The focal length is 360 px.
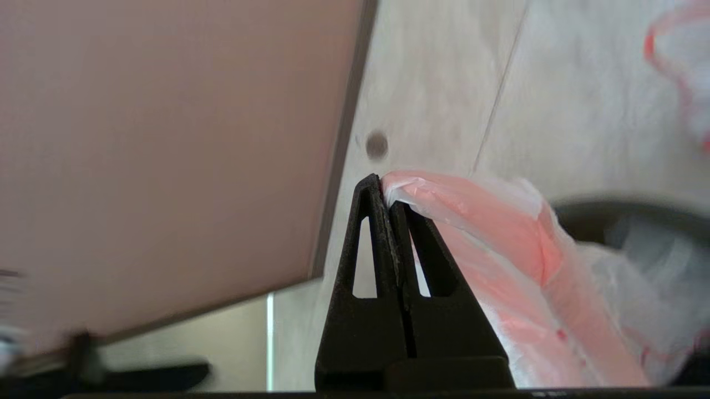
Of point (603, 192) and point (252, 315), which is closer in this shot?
point (603, 192)

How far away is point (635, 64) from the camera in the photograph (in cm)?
44.1

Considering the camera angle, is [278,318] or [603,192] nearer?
[603,192]

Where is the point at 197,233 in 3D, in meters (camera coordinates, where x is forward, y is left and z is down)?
(0.632, 0.280, 0.056)

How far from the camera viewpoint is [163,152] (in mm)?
537

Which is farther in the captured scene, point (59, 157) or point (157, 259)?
point (157, 259)

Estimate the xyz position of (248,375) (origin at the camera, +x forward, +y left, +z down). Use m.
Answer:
(1.174, 0.351, 0.575)

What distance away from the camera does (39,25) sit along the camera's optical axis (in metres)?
0.39

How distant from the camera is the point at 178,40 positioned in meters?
0.50

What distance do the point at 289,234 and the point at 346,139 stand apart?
248mm

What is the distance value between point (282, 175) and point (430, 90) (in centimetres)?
33.1

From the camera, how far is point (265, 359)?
117.8cm

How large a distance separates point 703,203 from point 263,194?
2.155ft

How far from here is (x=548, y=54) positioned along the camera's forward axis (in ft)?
1.66

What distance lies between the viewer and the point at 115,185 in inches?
19.92

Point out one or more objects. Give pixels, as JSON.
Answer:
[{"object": "new bag", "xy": [499, 232]}]

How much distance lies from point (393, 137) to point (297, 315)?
59.2 centimetres

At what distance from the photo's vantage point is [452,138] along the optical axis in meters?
0.62
